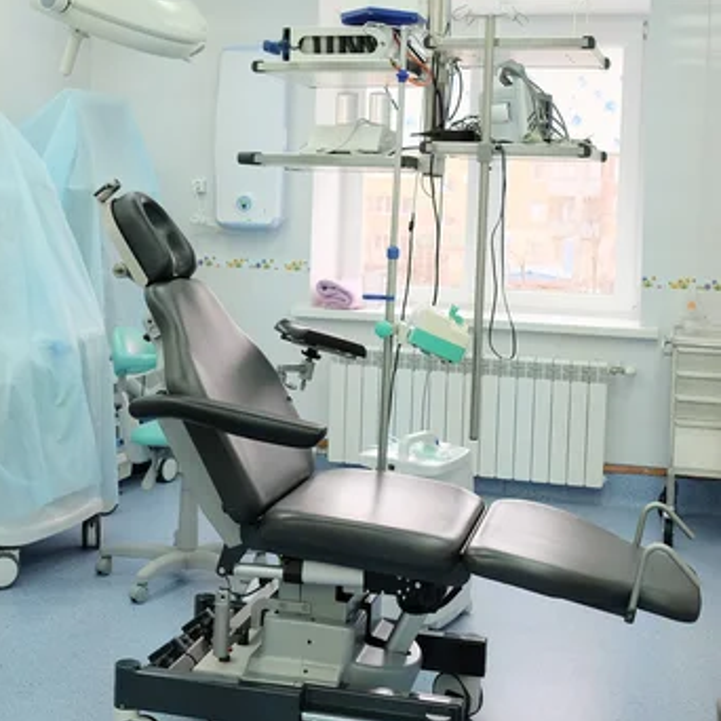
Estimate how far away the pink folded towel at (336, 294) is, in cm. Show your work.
Edge pixels: (313, 292), (360, 298)
Physical size ≈ 21.0 cm
Size in the image = √((360 − 313)² + (298 − 292)²) = 47 px
Focal length ≈ 1230 px
Distance = focal length × physical size ÷ size in the image = 1230 × 21.0 ÷ 47 = 549.6 cm
